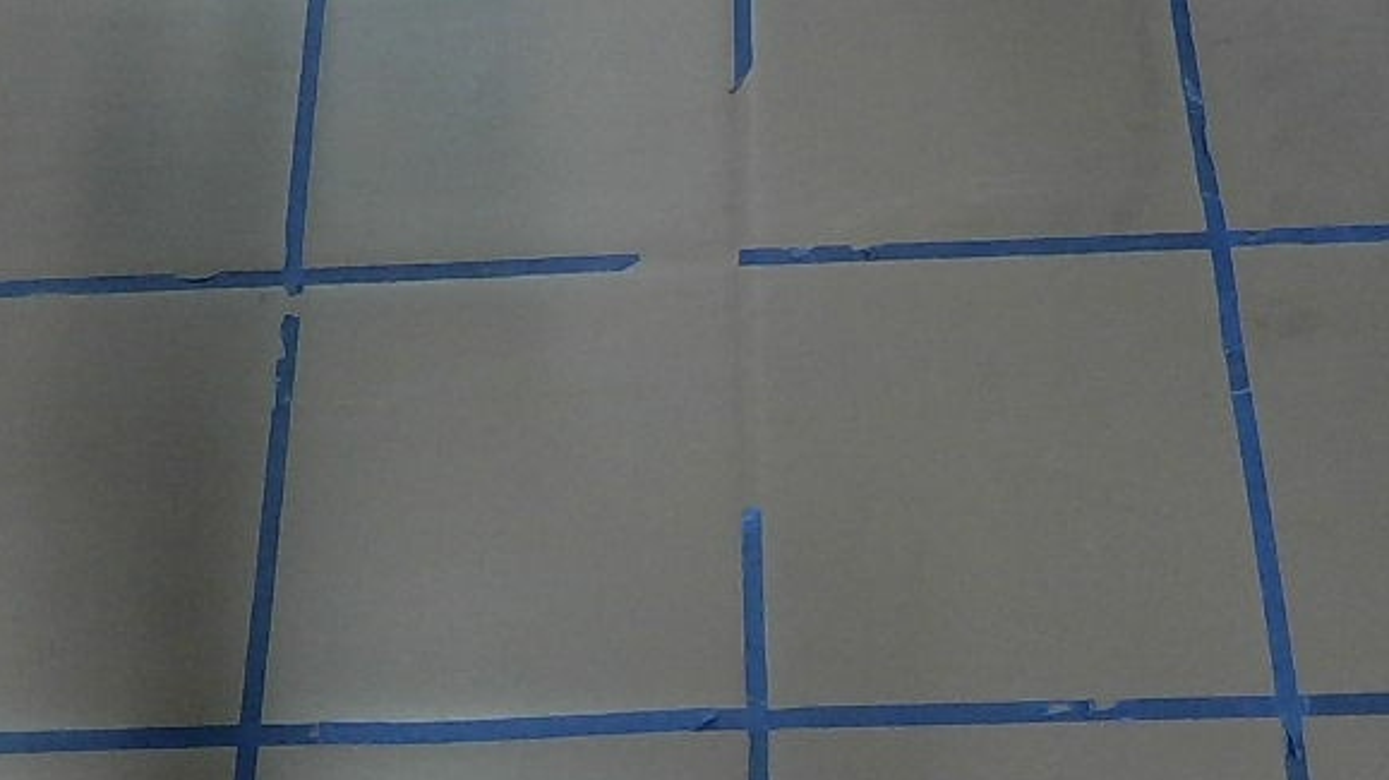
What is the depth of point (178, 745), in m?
0.798
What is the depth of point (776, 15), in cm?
94.5
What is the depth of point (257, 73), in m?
0.948
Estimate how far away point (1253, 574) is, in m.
0.802
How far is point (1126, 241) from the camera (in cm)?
87.3
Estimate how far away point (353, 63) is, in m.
0.949
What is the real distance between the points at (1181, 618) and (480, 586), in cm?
33.7
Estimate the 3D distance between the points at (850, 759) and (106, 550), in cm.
38.0
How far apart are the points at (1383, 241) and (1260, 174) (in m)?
0.070
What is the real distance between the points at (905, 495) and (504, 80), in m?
0.324
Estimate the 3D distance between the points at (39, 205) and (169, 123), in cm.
8.2
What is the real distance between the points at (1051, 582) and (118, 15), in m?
0.612
